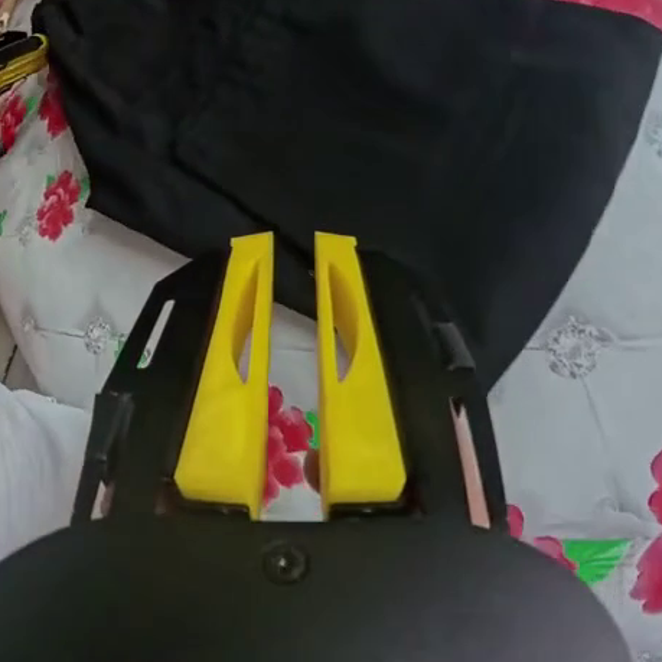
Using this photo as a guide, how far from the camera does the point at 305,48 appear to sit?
25.6 cm

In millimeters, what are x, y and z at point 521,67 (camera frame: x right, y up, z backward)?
(127, 157, -205)

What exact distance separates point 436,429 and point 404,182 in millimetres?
195

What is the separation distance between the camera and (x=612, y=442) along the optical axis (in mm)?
193

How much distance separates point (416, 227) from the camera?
0.761 feet

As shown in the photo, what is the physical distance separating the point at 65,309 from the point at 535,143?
0.411m

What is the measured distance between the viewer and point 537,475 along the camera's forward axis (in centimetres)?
20.6

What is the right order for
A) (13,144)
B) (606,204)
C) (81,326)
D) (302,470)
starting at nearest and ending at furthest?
(606,204) → (302,470) → (81,326) → (13,144)

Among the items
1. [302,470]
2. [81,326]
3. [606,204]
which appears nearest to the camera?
[606,204]

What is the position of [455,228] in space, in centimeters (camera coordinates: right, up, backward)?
(7.2, 5.6, -22.3)

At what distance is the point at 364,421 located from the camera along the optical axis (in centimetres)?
7.4

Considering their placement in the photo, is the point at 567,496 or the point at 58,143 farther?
the point at 58,143

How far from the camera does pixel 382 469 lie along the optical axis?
0.224ft

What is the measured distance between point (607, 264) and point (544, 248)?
38 millimetres

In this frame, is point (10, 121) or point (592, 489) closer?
point (592, 489)

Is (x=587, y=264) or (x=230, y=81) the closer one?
(x=587, y=264)

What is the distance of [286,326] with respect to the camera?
0.854 feet

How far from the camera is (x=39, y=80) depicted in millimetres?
399

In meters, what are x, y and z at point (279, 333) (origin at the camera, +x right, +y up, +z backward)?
(-0.033, -0.002, -0.261)

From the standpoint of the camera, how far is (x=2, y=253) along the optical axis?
39.2cm

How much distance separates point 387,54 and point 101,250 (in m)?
0.293

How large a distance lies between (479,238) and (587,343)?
8.4cm

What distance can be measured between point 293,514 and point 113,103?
1.223 feet
